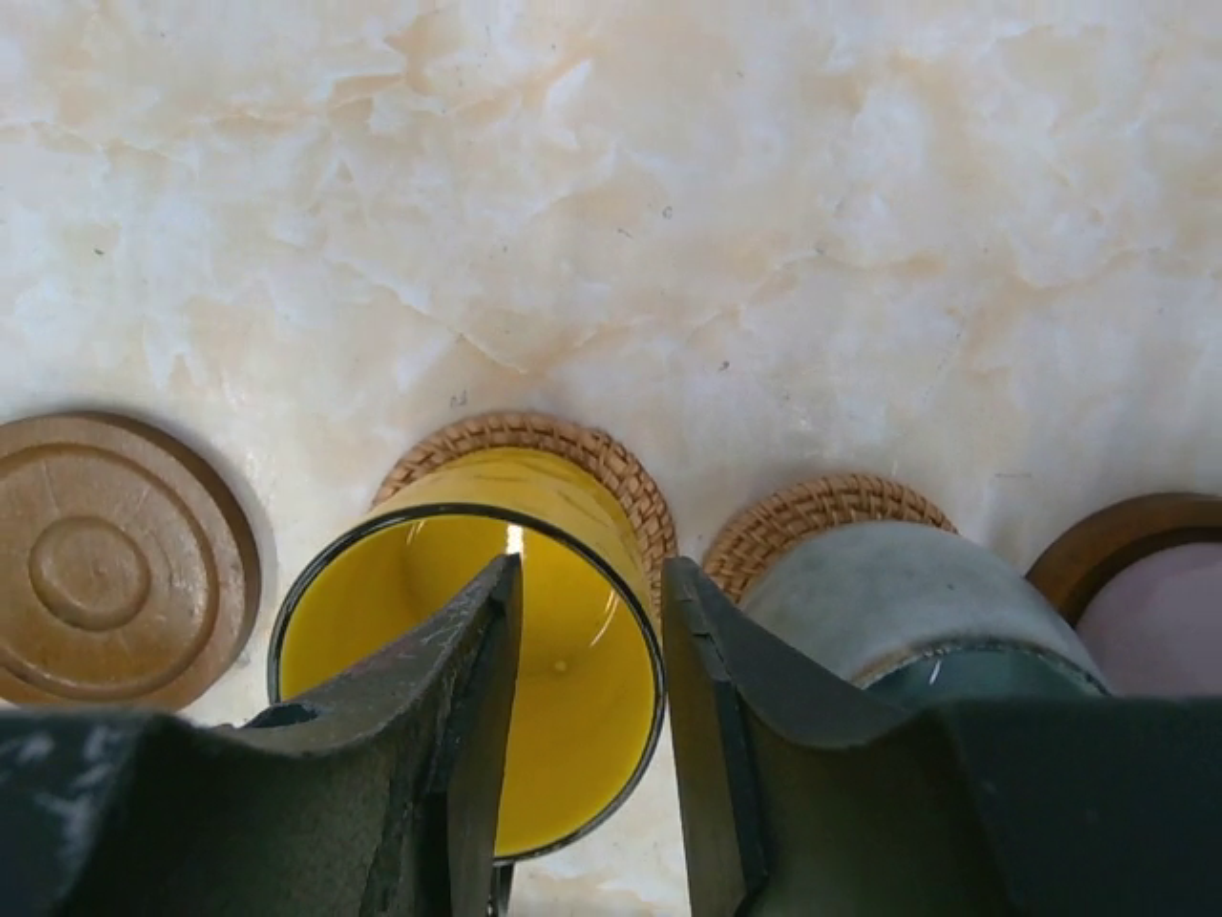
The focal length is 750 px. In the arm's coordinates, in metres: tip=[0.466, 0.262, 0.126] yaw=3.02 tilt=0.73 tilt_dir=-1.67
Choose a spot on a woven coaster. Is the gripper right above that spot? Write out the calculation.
Woven coaster: at (545, 444)
Spot straight below the gripper: (593, 548)
Error right in the image ≈ -0.018 m
Error up in the image ≈ 0.014 m
Image right, in the arm's axes = (cos(yaw), sin(yaw)) = (cos(3.02), sin(3.02)) = (-0.993, 0.121)
Image up, in the arm's axes = (-sin(yaw), cos(yaw)) = (-0.121, -0.993)
Move = error right · image right + error up · image up = -0.018 · (-0.993, 0.121) + 0.014 · (-0.121, -0.993) = (0.016, -0.016) m
Target = tip + move = (0.466, 0.262) + (0.016, -0.016) = (0.482, 0.246) m
Distance to move = √(0.016² + (-0.016)²) = 0.023 m
Lined up (within 0.02 m)? 0.023 ≥ 0.02, so no
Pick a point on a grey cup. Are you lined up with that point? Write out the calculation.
Grey cup: at (898, 593)
Spot straight below the gripper: (593, 548)
Error right in the image ≈ 0.072 m
Error up in the image ≈ -0.013 m
Image right, in the arm's axes = (cos(yaw), sin(yaw)) = (cos(3.02), sin(3.02)) = (-0.993, 0.121)
Image up, in the arm's axes = (-sin(yaw), cos(yaw)) = (-0.121, -0.993)
Move = error right · image right + error up · image up = 0.072 · (-0.993, 0.121) + (-0.013) · (-0.121, -0.993) = (-0.070, 0.022) m
Target = tip + move = (0.466, 0.262) + (-0.070, 0.022) = (0.396, 0.284) m
Distance to move = √((-0.070)² + 0.022²) = 0.073 m
Lined up (within 0.02 m)? 0.073 ≥ 0.02, so no
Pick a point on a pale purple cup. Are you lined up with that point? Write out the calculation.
Pale purple cup: at (1156, 612)
Spot straight below the gripper: (593, 548)
Error right in the image ≈ 0.169 m
Error up in the image ≈ -0.033 m
Image right, in the arm's axes = (cos(yaw), sin(yaw)) = (cos(3.02), sin(3.02)) = (-0.993, 0.121)
Image up, in the arm's axes = (-sin(yaw), cos(yaw)) = (-0.121, -0.993)
Move = error right · image right + error up · image up = 0.169 · (-0.993, 0.121) + (-0.033) · (-0.121, -0.993) = (-0.164, 0.053) m
Target = tip + move = (0.466, 0.262) + (-0.164, 0.053) = (0.302, 0.315) m
Distance to move = √((-0.164)² + 0.053²) = 0.172 m
Lined up (within 0.02 m)? 0.172 ≥ 0.02, so no
